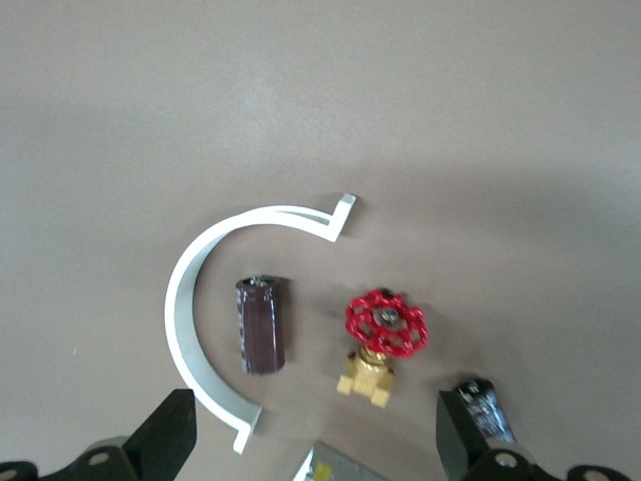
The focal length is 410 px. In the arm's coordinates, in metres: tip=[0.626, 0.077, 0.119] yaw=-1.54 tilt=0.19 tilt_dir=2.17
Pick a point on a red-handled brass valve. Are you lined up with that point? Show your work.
Red-handled brass valve: at (386, 325)
Where the gripper would land: (345, 338)
Gap right in the image: about 0.024 m
Gap up in the image: about 0.007 m
Image right, in the arm's axes = (cos(yaw), sin(yaw)) = (cos(-1.54), sin(-1.54)) = (0.031, -1.000)
Image up, in the arm's axes = (-sin(yaw), cos(yaw)) = (1.000, 0.031)
Move = gap right * image right + gap up * image up = 0.024 * (0.031, -1.000) + 0.007 * (1.000, 0.031) = (0.008, -0.024) m
Target = tip + move = (0.626, 0.077) + (0.008, -0.024) = (0.634, 0.053) m
Length of the move = sqrt(0.008^2 + (-0.024)^2) = 0.025 m
Lined up (within 0.02 m)? 0.025 >= 0.02, so no
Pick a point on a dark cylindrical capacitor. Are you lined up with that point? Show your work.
Dark cylindrical capacitor: at (259, 325)
Where the gripper would land: (345, 338)
Gap right in the image: about -0.058 m
Gap up in the image: about 0.001 m
Image right, in the arm's axes = (cos(yaw), sin(yaw)) = (cos(-1.54), sin(-1.54)) = (0.031, -1.000)
Image up, in the arm's axes = (-sin(yaw), cos(yaw)) = (1.000, 0.031)
Move = gap right * image right + gap up * image up = -0.058 * (0.031, -1.000) + 0.001 * (1.000, 0.031) = (-0.001, 0.058) m
Target = tip + move = (0.626, 0.077) + (-0.001, 0.058) = (0.625, 0.135) m
Length of the move = sqrt((-0.001)^2 + 0.058^2) = 0.058 m
Lined up (within 0.02 m)? 0.058 >= 0.02, so no
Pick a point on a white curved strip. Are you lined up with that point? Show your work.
White curved strip: at (181, 316)
Where the gripper would land: (345, 338)
Gap right in the image: about -0.122 m
Gap up in the image: about 0.000 m
Image right, in the arm's axes = (cos(yaw), sin(yaw)) = (cos(-1.54), sin(-1.54)) = (0.031, -1.000)
Image up, in the arm's axes = (-sin(yaw), cos(yaw)) = (1.000, 0.031)
Move = gap right * image right + gap up * image up = -0.122 * (0.031, -1.000) + 0.000 * (1.000, 0.031) = (-0.004, 0.122) m
Target = tip + move = (0.626, 0.077) + (-0.004, 0.122) = (0.622, 0.199) m
Length of the move = sqrt((-0.004)^2 + 0.122^2) = 0.122 m
Lined up (within 0.02 m)? 0.122 >= 0.02, so no
